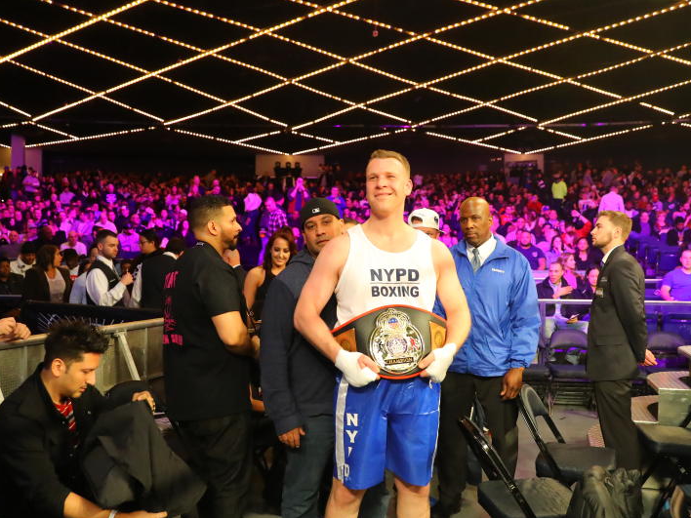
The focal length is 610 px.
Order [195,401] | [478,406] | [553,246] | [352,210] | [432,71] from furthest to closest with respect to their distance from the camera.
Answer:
[352,210], [432,71], [553,246], [478,406], [195,401]

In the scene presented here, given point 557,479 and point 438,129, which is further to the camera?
point 438,129

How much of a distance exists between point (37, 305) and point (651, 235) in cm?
1152

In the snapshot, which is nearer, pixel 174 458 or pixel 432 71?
pixel 174 458

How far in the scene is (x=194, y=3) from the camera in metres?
9.68

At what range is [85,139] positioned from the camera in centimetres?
2083

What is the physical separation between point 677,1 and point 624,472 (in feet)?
30.0

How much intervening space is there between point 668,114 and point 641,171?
3445mm

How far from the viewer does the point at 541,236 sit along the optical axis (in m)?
12.2

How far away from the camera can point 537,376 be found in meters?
6.07

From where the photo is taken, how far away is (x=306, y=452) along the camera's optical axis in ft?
8.67

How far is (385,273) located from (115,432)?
3.80 ft

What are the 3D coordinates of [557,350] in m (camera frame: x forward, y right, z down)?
(6.46, 2.27, 0.98)

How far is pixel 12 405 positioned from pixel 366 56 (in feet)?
35.1

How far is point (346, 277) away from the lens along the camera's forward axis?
241 centimetres

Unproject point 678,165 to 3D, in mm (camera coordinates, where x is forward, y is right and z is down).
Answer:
(19267, 10583, -2971)

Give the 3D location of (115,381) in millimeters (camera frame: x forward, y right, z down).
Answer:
(4369, -1659, 889)

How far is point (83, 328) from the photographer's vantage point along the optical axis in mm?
2474

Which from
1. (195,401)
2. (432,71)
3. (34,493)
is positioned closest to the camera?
(34,493)

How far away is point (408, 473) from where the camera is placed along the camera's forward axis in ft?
8.02

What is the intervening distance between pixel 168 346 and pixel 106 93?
13.8m

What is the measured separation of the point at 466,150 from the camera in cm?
2132
